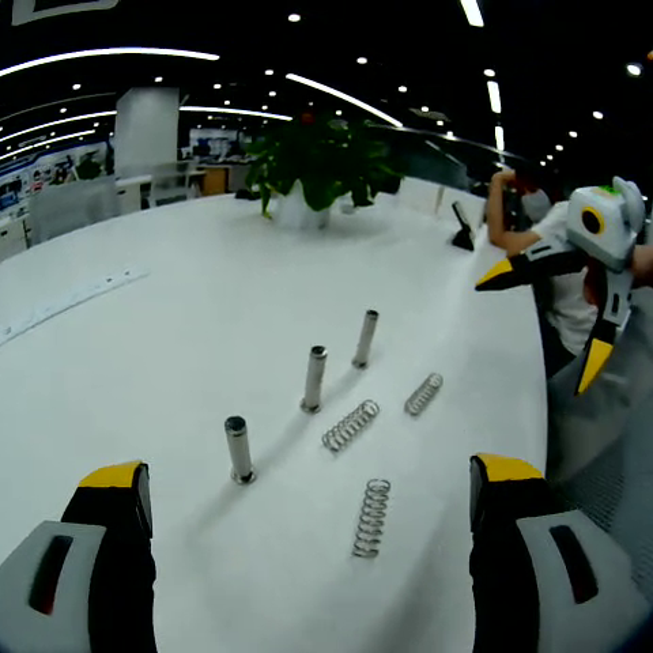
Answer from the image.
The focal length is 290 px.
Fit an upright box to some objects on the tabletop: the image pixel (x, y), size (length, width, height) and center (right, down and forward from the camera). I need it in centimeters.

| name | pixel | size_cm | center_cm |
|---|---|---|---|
| silver metal pin | [236, 429] | [1.3, 1.0, 6.1] | [-4.9, 7.6, 15.3] |
| silver metal pin | [310, 403] | [1.3, 1.3, 5.9] | [-1.0, 4.2, 21.4] |

